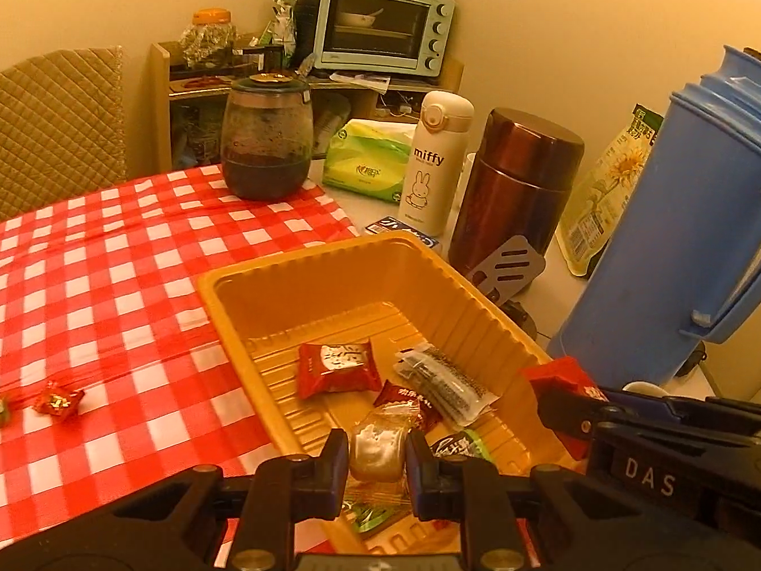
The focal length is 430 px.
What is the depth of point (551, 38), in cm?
83.0
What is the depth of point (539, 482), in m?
0.089
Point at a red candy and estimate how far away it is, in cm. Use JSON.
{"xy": [58, 400], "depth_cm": 25.8}
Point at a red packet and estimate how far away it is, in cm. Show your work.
Pixel: (337, 367)
Edge pixels: (297, 372), (375, 363)
Size in the image = √((375 - 297)² + (372 - 363)²) = 79 px
Physical size ≈ 6.1 cm
Distance = focal length · physical size / size in the image = 430 · 6.1 / 79 = 33.2 cm
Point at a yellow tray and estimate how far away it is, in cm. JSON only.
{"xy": [333, 261], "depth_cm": 37.4}
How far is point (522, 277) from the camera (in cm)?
37.8
